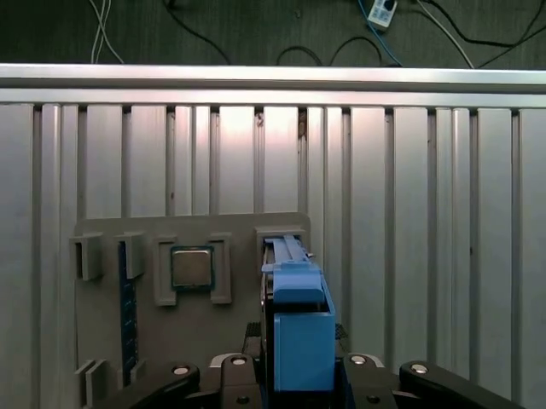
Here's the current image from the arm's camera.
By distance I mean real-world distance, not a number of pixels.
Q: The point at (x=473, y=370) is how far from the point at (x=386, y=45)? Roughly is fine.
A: Best guess: 113 cm.
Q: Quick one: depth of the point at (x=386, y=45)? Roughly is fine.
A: Looks like 116 cm.
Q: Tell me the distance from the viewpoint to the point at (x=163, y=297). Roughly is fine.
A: I'd estimate 29 cm.
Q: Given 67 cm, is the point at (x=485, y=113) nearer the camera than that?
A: Yes
